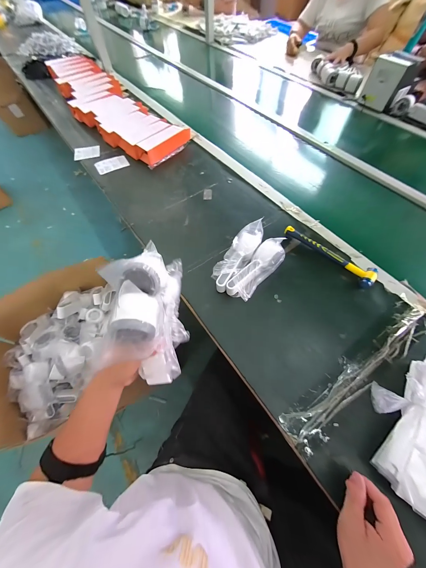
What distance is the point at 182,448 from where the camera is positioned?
49.9 cm

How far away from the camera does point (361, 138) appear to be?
0.976 m

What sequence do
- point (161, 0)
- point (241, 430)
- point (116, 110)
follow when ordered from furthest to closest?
point (161, 0)
point (116, 110)
point (241, 430)

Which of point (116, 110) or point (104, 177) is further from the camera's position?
point (116, 110)

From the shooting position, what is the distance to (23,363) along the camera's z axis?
2.218 ft

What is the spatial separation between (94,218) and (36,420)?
1.532 metres

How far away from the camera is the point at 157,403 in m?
1.073

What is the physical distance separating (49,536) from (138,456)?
3.126 feet

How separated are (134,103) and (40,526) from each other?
3.911 ft

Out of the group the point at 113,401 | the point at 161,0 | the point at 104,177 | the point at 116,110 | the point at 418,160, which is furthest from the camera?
the point at 161,0

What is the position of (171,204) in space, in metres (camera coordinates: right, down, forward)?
(-0.133, -0.259, 0.679)

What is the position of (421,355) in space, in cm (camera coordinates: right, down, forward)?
(40.9, 14.0, 41.1)

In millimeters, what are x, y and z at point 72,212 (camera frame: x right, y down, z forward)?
(-1161, -595, 1734)

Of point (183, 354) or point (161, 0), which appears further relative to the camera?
point (161, 0)

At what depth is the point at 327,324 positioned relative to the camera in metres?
0.478

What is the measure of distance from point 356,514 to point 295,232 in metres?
0.533

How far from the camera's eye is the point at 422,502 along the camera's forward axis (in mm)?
299

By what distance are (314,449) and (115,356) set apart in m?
0.367

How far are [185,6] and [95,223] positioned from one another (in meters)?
1.768

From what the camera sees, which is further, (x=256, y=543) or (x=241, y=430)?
(x=241, y=430)

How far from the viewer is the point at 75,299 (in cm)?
74.6

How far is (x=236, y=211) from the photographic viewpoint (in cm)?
63.4

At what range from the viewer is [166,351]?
31.5 centimetres
